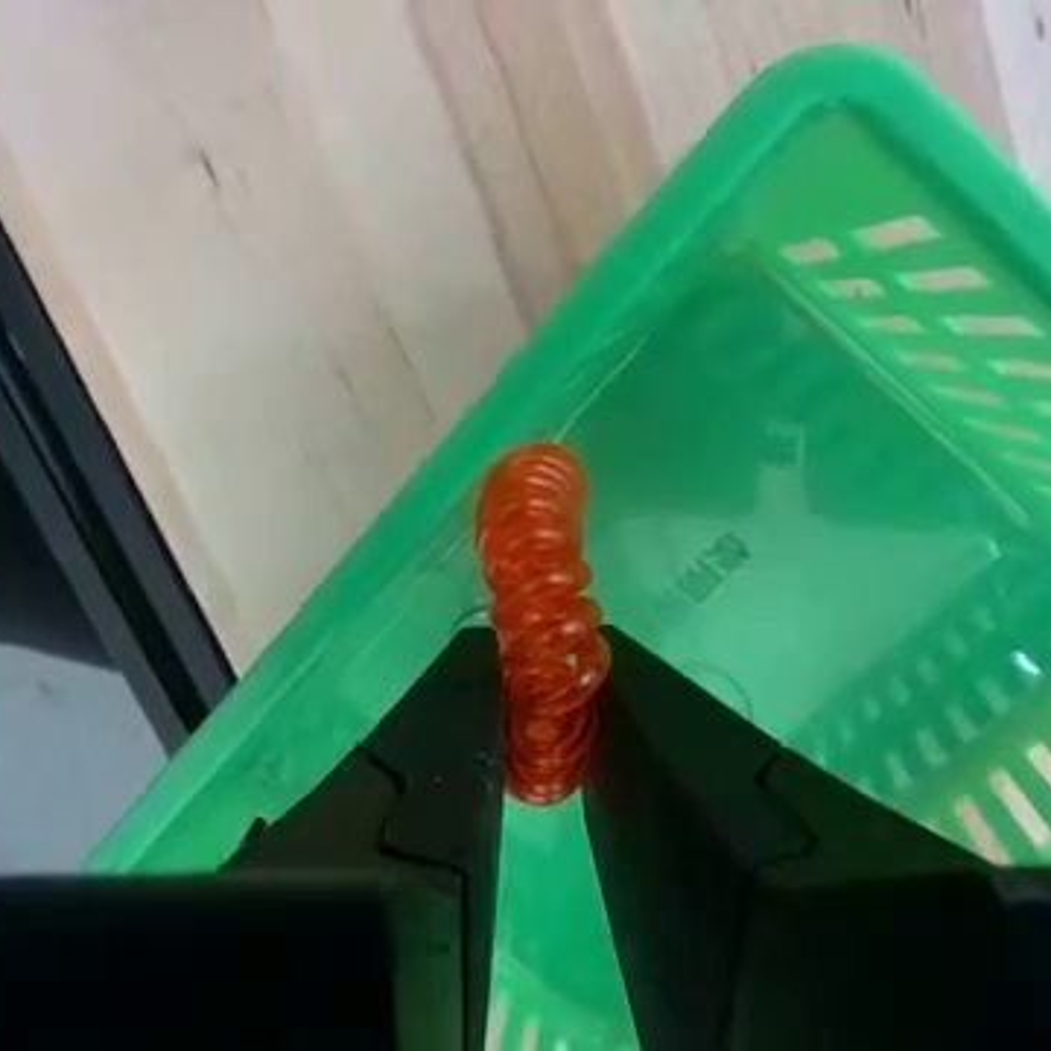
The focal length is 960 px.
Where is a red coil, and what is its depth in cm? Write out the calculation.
Pixel: (547, 617)
Edge pixels: (497, 630), (601, 616)
Apparent size = √((601 - 497)² + (630 - 616)²) = 105 px
Physical size ≈ 1.0 cm
Distance = focal length · physical size / apparent size = 960 · 1.0 / 105 = 9.1 cm
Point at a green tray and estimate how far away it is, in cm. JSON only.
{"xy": [970, 538], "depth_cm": 14.4}
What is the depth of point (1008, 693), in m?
0.150
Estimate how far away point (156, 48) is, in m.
0.138
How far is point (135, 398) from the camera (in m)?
0.156
